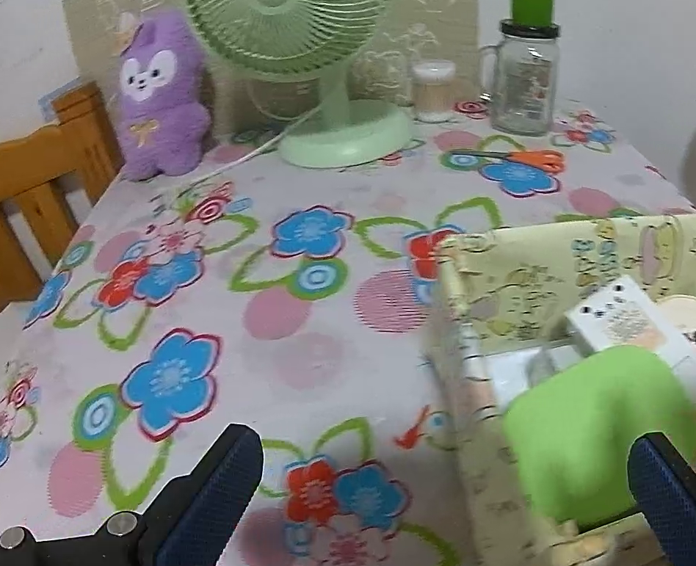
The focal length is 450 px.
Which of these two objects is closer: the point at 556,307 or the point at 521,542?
the point at 521,542

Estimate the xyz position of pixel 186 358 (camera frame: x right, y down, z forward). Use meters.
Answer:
(-0.121, 0.054, 0.318)

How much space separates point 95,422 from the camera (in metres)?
0.29

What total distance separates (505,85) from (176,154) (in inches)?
16.46

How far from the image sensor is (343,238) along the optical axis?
0.39m

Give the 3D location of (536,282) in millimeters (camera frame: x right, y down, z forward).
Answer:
(98, -1, 222)

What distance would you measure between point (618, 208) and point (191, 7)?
471 mm

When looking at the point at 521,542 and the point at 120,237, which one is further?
the point at 120,237

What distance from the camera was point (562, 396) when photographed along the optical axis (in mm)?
178

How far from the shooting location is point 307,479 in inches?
9.27

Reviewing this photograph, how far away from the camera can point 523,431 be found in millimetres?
176

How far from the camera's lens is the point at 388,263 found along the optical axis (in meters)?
0.36

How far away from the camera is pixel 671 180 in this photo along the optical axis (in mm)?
710

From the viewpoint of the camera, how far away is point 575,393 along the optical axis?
0.18m

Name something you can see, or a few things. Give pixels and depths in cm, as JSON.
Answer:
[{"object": "swab tub", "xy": [435, 89], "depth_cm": 53.7}, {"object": "basket", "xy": [585, 236], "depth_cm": 20.8}, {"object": "purple plush", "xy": [159, 97], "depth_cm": 50.4}, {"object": "green block", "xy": [585, 427], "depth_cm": 16.4}]

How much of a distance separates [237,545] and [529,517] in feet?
0.55

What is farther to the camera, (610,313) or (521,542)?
(610,313)

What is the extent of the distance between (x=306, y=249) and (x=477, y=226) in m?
0.15
